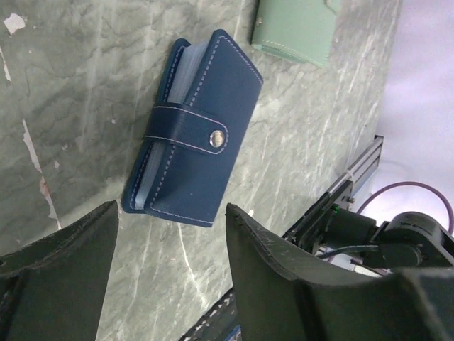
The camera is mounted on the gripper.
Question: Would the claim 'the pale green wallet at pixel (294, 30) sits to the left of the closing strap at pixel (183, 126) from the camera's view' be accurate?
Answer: no

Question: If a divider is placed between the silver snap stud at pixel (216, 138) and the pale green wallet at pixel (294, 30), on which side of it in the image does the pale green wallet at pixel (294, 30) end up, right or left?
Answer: right

